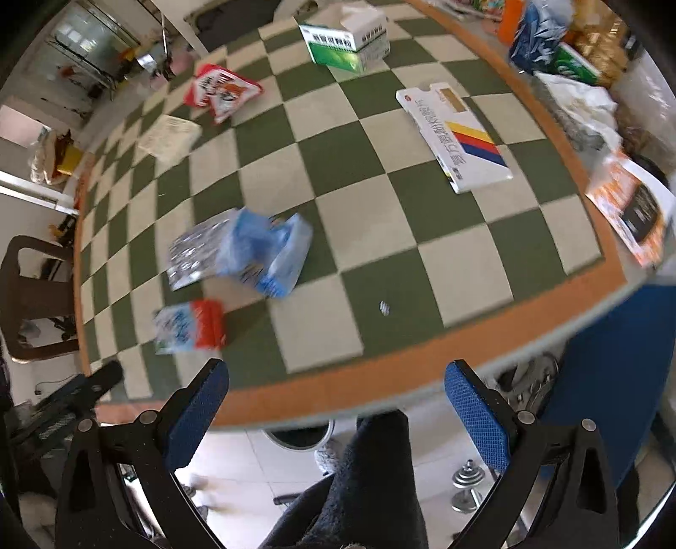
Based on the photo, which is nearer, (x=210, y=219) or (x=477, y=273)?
(x=477, y=273)

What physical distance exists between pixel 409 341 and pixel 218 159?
0.983ft

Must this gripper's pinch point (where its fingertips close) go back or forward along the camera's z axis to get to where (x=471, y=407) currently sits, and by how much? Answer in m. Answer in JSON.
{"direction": "back", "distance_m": 0.048}

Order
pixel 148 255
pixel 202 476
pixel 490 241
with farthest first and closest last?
pixel 202 476
pixel 148 255
pixel 490 241

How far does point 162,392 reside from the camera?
10.38 inches

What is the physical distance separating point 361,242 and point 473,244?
0.341 feet

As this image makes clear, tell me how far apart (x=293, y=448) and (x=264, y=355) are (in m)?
0.637

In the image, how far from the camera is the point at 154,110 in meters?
0.332

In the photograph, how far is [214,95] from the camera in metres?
0.276

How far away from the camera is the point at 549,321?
7.33 inches

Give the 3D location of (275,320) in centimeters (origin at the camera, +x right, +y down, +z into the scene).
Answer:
(-5.7, 3.1, 23.9)

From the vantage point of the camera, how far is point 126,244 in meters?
0.300

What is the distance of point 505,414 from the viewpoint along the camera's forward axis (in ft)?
0.218

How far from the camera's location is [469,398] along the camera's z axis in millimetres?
84

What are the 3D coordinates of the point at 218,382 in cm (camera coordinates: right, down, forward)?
(-4.9, 3.9, 9.5)

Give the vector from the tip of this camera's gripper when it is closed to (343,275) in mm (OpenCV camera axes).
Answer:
(5, -47, 101)

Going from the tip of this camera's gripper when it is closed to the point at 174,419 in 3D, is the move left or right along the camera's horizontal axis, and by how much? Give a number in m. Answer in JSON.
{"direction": "left", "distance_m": 0.054}

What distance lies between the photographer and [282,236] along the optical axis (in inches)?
8.83

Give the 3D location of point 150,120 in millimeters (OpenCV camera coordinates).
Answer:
(-364, -326, 329)

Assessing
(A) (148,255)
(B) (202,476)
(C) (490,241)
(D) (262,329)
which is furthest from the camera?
(B) (202,476)

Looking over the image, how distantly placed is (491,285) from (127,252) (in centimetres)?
46.7

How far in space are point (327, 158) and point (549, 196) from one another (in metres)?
0.243

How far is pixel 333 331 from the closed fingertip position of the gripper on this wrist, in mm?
98

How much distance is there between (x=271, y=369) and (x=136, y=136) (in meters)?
0.514

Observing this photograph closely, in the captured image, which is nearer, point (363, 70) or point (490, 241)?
point (490, 241)

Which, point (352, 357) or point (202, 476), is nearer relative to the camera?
point (352, 357)

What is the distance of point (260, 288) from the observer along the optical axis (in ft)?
0.789
